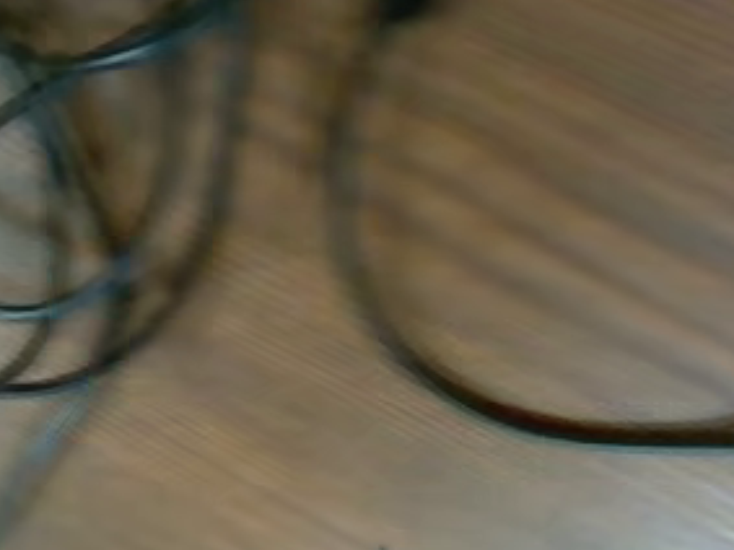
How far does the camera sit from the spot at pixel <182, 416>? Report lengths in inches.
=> Maybe 7.6 inches.
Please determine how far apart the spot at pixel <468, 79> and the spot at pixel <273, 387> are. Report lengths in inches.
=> About 3.0 inches, straight-line.
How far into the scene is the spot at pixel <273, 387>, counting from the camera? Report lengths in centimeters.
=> It's about 18.9 centimeters away.
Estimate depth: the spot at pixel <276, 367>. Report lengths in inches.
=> I'd estimate 7.4 inches.
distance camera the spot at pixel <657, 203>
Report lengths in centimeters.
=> 17.1 centimeters.
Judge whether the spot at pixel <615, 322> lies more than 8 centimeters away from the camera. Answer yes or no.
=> Yes
